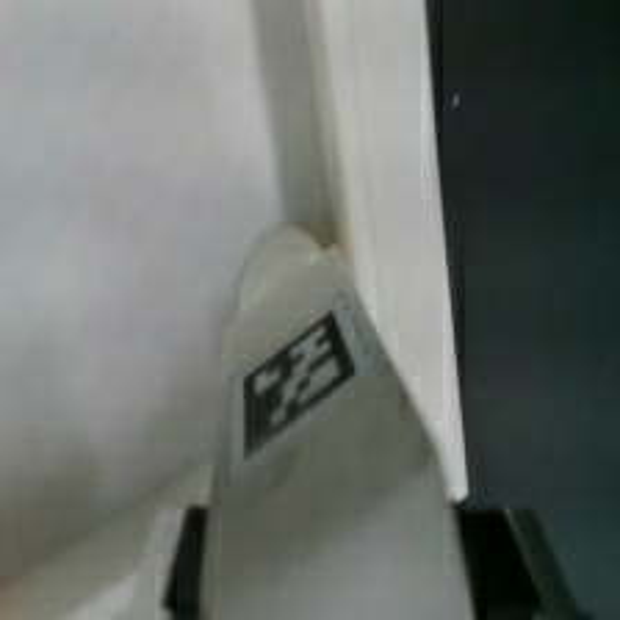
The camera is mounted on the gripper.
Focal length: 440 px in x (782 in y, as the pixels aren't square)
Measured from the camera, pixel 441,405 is 13 cm away.
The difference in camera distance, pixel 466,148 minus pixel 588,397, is -3 cm.
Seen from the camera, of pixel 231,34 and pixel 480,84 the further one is pixel 480,84.
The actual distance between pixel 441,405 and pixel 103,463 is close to 11 cm.
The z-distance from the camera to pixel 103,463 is 14 cm.
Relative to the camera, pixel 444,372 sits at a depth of 13 cm.
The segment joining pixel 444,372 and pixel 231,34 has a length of 9 cm.
